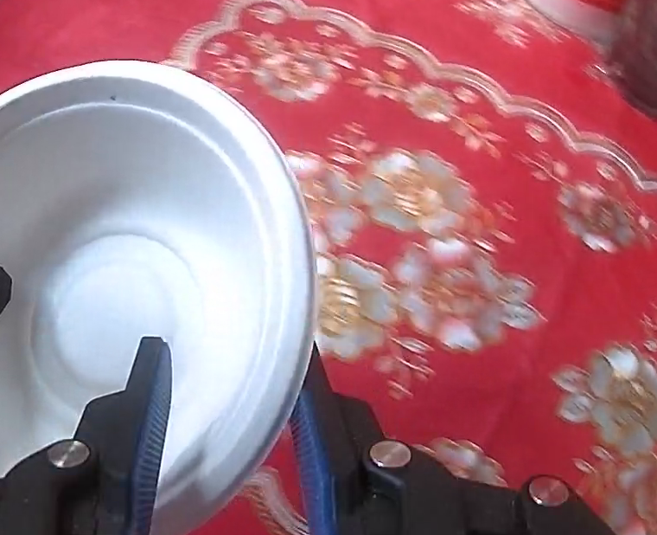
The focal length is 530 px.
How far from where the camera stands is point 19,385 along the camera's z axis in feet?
0.468

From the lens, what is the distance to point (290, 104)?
30.2 cm

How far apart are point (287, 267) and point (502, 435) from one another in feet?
0.551

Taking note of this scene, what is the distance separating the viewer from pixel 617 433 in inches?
8.90

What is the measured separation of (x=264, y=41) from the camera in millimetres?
325

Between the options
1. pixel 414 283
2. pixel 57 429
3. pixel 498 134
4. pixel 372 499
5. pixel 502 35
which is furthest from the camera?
pixel 502 35

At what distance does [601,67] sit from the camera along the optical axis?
322mm

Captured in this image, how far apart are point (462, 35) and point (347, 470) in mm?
321

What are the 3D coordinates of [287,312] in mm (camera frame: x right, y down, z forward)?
(-8, 9, 106)

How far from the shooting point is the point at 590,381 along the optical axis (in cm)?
23.7

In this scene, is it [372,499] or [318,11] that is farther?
[318,11]

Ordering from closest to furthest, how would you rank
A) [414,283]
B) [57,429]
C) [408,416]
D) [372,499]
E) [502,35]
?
[372,499] → [57,429] → [408,416] → [414,283] → [502,35]

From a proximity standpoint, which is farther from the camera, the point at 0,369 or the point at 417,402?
the point at 417,402

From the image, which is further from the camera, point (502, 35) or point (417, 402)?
point (502, 35)

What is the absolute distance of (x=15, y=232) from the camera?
0.149 m

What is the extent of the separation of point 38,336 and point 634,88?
14.21 inches

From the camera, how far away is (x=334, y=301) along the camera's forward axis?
0.254m

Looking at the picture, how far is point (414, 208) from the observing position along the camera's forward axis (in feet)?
0.901

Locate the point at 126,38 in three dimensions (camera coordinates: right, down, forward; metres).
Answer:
(-0.139, -0.161, 0.330)

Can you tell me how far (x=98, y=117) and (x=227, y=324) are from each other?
70mm

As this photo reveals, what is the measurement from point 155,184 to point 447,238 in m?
0.164

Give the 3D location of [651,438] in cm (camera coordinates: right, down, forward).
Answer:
(16.7, 8.8, 22.4)

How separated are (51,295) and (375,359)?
0.145 meters
